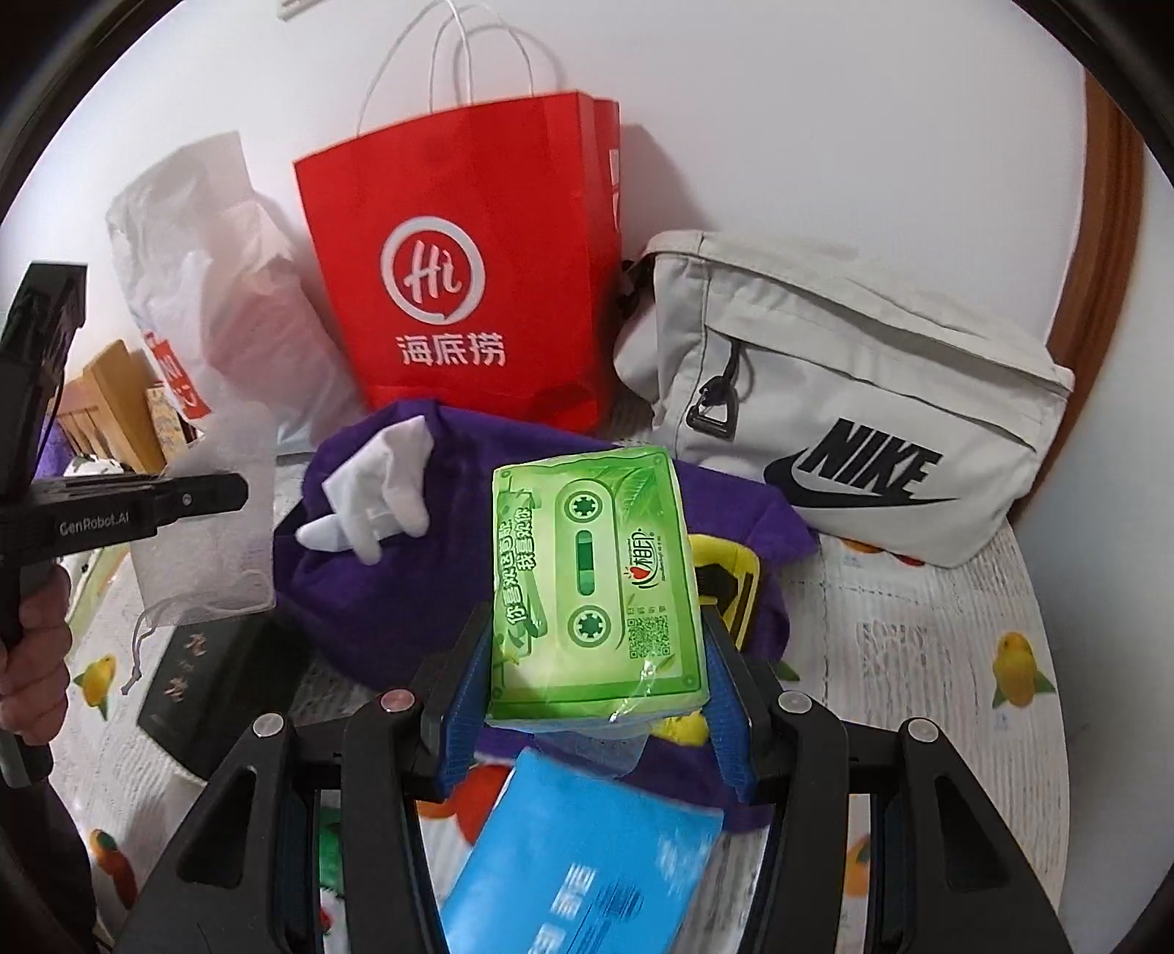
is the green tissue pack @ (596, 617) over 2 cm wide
yes

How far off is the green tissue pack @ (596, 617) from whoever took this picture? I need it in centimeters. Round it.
approximately 11 cm

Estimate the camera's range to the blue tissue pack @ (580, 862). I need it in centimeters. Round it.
approximately 13 cm

